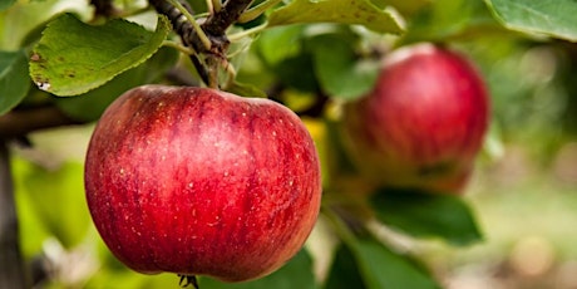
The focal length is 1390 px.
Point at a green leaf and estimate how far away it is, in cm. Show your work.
Position in the image: (90, 53)
Endpoints: (30, 68), (169, 29)
Span in pixels = √((169 − 30)² + (68 − 29)²) = 144 px
Actual span ≈ 4.7 cm
Distance = focal length × actual span / span in pixels = 1390 × 4.7 / 144 = 45.4 cm
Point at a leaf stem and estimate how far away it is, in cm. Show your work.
Position in the image: (247, 32)
Endpoints: (228, 39), (267, 24)
Span in pixels = √((267 − 228)² + (39 − 24)²) = 42 px
Actual span ≈ 1.5 cm
Distance = focal length × actual span / span in pixels = 1390 × 1.5 / 42 = 49.6 cm
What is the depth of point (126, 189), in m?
0.446
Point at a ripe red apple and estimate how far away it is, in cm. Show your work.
Position in the image: (201, 181)
Endpoints: (85, 163), (319, 201)
Span in pixels = √((319 − 85)² + (201 − 163)²) = 237 px
Actual span ≈ 7.6 cm
Distance = focal length × actual span / span in pixels = 1390 × 7.6 / 237 = 44.6 cm
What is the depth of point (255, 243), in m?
0.453
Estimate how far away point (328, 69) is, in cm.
64.9
